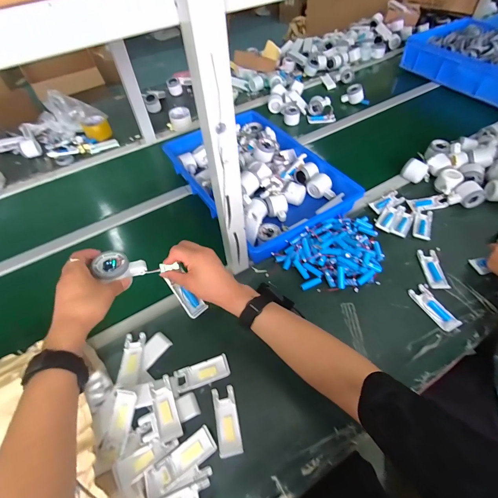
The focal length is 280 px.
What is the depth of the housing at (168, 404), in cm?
50.9
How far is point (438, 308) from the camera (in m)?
0.607
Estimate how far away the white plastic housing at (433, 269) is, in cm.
65.2
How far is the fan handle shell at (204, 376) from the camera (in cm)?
55.6
